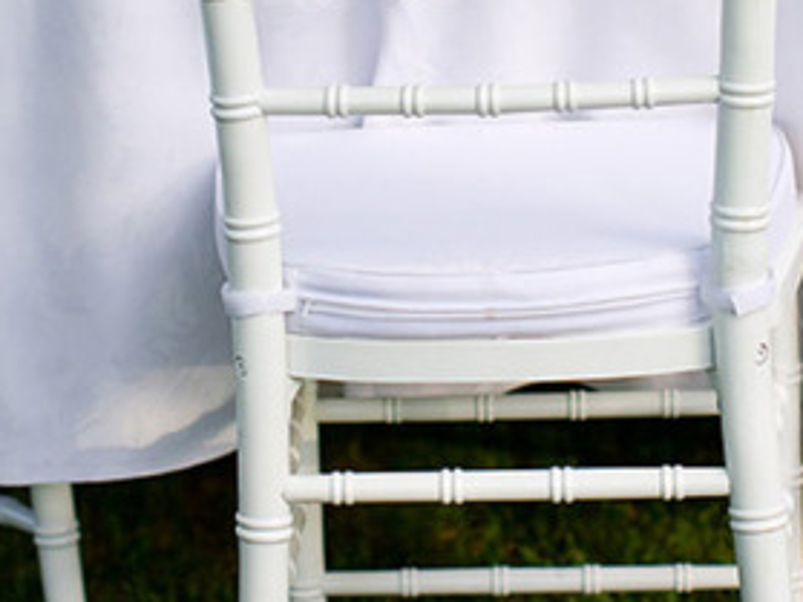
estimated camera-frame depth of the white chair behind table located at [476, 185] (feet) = 7.4
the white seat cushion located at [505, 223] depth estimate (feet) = 7.2
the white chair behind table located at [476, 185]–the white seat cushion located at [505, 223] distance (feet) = 0.3
